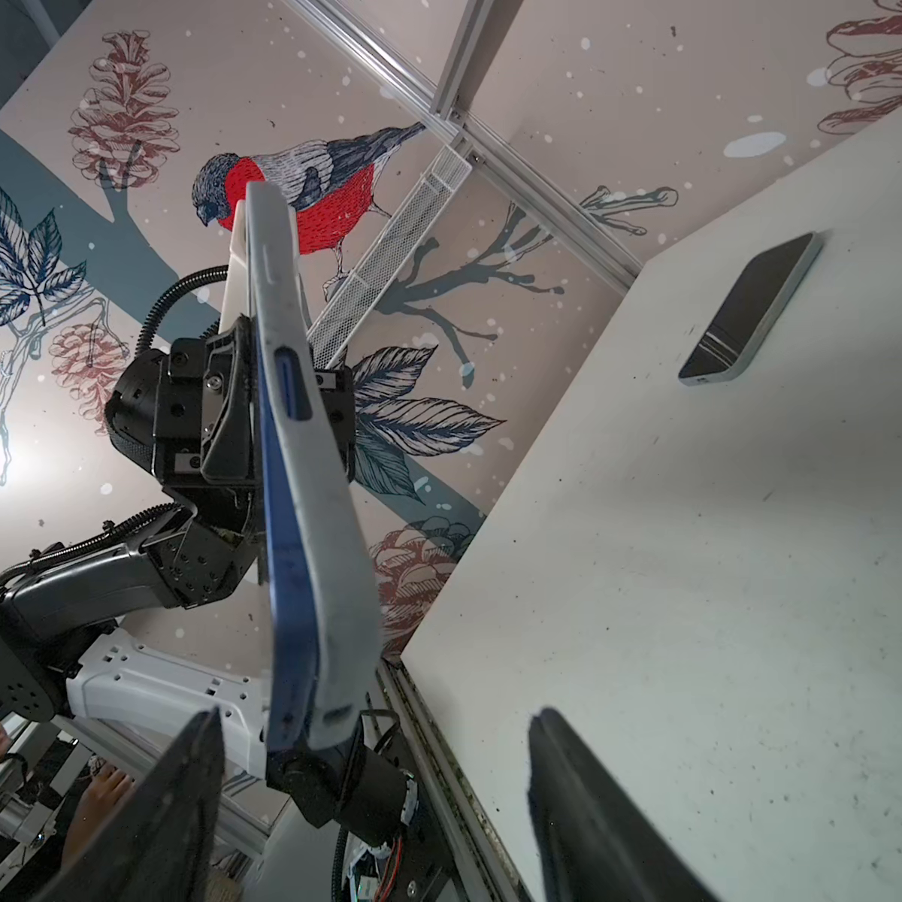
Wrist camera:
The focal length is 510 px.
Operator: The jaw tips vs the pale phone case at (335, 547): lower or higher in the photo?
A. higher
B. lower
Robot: B.
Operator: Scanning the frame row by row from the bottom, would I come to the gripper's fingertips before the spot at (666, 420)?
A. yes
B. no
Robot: A.
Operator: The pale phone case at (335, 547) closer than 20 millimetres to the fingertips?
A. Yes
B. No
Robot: B.
